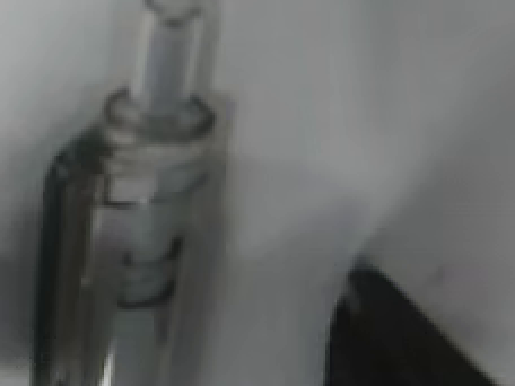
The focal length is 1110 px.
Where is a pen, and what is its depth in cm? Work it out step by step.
Pixel: (120, 188)
Opposite edges: (37, 311), (173, 335)
Size in pixels = sqrt((173 - 37)^2 + (335 - 311)^2) = 138 px
True size: about 1.4 cm
Depth = focal length * true size / size in pixels = 1110 * 1.4 / 138 = 11.3 cm
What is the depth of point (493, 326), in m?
0.114
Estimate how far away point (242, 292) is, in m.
0.115
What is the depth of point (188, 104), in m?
0.105
